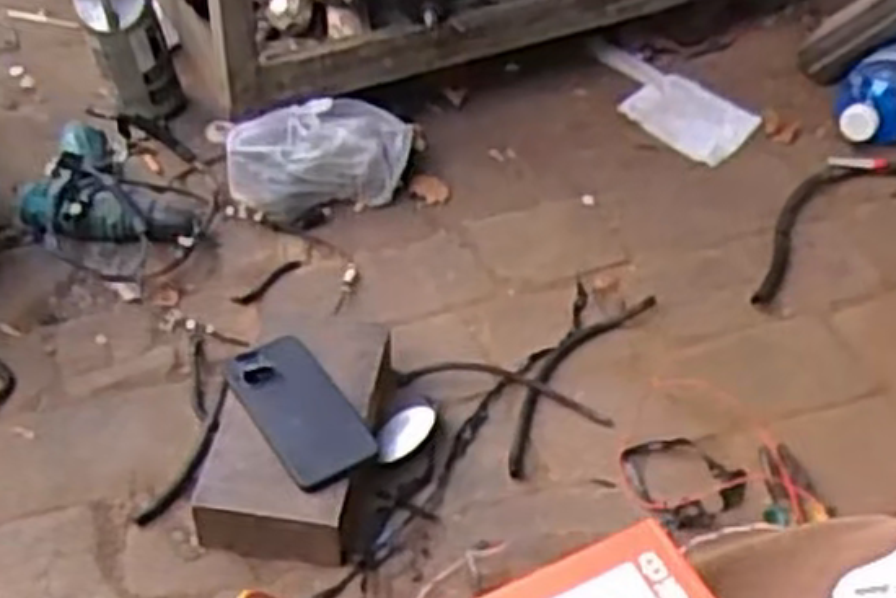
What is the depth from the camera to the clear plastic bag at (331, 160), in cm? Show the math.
Edge pixels: (226, 171), (414, 138)
Actual span across the view ≈ 19.7 cm
Span in the image = √((414 - 226)² + (171 - 138)²) = 191 px
Focal length ≈ 1160 px
Distance = focal length × actual span / span in the image = 1160 × 19.7 / 191 = 119.6 cm
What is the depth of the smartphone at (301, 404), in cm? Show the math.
Edge pixels: (255, 347), (343, 475)
Actual span across the view ≈ 12.7 cm
Span in the image = √((343 - 255)² + (475 - 347)²) = 155 px
Distance = focal length × actual span / span in the image = 1160 × 12.7 / 155 = 95.0 cm
